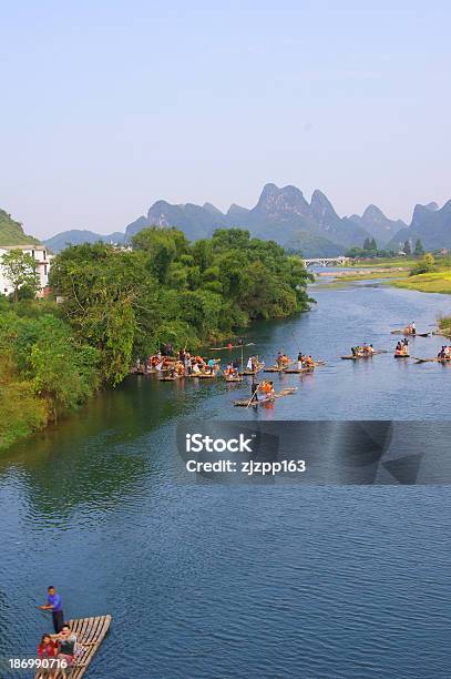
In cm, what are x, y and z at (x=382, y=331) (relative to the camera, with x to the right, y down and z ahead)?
(1522, -80, 7438)

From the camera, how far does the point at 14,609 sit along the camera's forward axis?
850 inches

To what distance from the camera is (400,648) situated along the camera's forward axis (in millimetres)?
18922

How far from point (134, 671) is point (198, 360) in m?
38.0

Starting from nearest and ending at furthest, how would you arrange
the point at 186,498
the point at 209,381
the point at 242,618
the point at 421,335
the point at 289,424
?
the point at 242,618 → the point at 186,498 → the point at 289,424 → the point at 209,381 → the point at 421,335

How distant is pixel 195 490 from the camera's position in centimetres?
2981

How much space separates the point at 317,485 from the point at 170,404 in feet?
54.1

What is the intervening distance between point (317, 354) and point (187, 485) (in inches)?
1284

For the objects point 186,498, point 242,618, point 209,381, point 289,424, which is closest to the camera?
point 242,618

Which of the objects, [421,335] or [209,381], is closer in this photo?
[209,381]

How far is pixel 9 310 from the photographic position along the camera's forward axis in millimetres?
51094

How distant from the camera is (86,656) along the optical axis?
18.9 m

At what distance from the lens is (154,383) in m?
51.9

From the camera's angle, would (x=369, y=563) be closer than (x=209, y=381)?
Yes

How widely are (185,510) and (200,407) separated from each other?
15.6 metres

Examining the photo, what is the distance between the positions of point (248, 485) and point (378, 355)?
3138cm

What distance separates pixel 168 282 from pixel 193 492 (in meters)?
46.0

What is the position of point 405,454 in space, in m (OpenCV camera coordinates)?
(7.62, 4.87, 32.62)

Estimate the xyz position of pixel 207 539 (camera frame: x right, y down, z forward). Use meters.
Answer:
(-0.59, 6.61, 25.41)

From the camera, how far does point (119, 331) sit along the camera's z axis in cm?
4866

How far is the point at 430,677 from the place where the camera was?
1780 cm

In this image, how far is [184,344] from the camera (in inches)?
2511

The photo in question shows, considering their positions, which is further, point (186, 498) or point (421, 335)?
point (421, 335)
